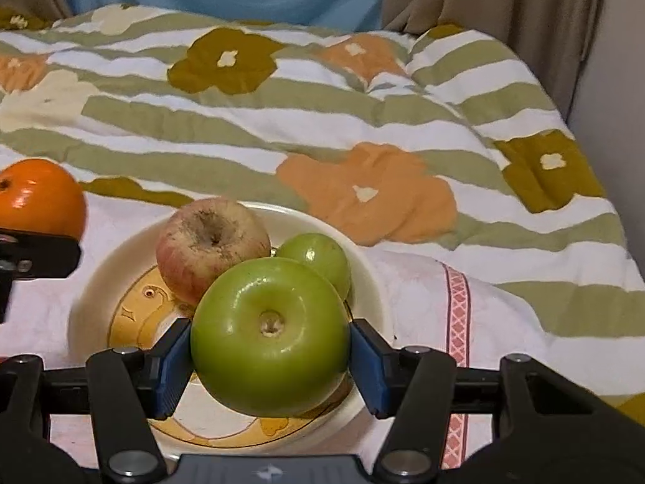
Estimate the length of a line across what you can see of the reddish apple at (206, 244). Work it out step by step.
True size ≈ 7.0 cm
Edge pixels: (162, 278), (252, 211)
Size in the image = √((252 − 162)² + (278 − 211)²) = 112 px
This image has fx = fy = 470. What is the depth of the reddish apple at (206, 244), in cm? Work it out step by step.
Depth = focal length × true size ÷ size in the image = 470 × 7.0 ÷ 112 = 29.4 cm
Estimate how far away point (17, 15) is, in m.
1.348
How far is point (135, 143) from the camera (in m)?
0.809
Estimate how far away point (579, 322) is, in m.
0.469
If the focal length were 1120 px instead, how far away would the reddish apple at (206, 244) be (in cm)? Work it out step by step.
Depth = focal length × true size ÷ size in the image = 1120 × 7.0 ÷ 112 = 70.0 cm
